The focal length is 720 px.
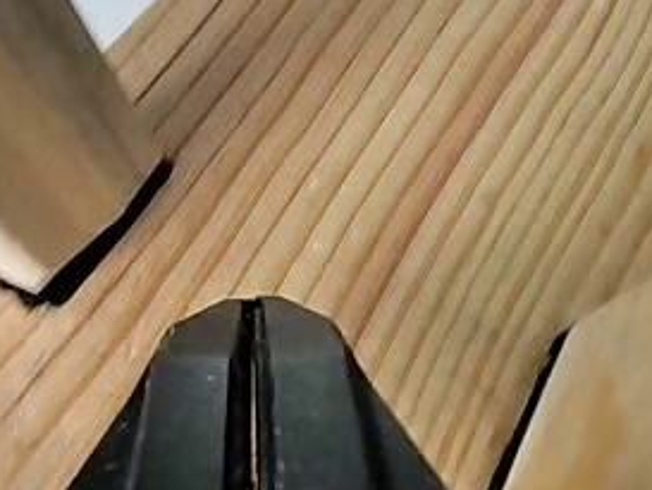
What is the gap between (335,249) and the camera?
139mm

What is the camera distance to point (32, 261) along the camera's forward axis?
122mm

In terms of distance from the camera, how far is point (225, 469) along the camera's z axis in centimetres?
6.5

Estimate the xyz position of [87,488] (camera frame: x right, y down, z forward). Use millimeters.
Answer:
(-22, 22, 63)

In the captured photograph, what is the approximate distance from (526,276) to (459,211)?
1.8 cm

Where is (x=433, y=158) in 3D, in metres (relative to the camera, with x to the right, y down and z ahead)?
(0.022, -0.018, 0.154)

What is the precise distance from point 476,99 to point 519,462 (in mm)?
84

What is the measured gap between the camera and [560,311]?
13.3 centimetres

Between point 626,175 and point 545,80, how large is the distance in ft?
0.094

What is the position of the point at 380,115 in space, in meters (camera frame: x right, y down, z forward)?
(0.011, -0.028, 0.159)

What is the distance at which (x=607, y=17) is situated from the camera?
0.185 metres

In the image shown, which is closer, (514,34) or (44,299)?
(44,299)

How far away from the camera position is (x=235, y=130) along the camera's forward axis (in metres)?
0.153

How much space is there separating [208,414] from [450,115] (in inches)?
4.27

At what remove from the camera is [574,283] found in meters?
0.138

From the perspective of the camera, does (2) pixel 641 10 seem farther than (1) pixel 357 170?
Yes

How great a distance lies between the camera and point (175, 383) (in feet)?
0.238

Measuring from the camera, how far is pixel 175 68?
161mm
